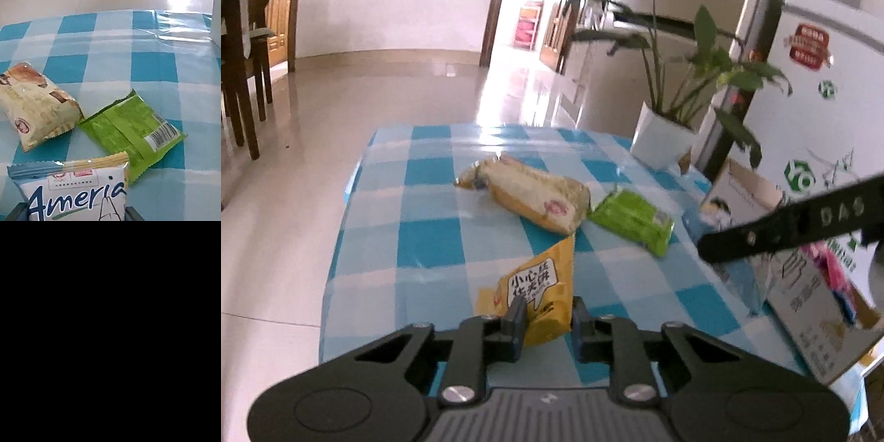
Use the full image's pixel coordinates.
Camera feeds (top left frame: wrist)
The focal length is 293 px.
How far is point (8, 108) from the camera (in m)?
0.277
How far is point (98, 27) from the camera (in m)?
0.399
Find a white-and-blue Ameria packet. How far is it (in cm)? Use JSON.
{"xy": [76, 216], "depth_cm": 13.0}
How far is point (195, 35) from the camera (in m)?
0.359
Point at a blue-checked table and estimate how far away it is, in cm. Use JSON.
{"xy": [118, 47], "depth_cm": 36.4}
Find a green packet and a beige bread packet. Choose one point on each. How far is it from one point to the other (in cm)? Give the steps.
Green packet: at (131, 127), depth ≈ 26.2 cm
Beige bread packet: at (31, 106), depth ≈ 26.7 cm
Difference in the image plane ≈ 9.4 cm
Depth difference = 26.7 - 26.2 = 0.5 cm
Distance = √(difference in the image plane² + depth difference²) = √(9.4² + 0.5²) = 9.4 cm
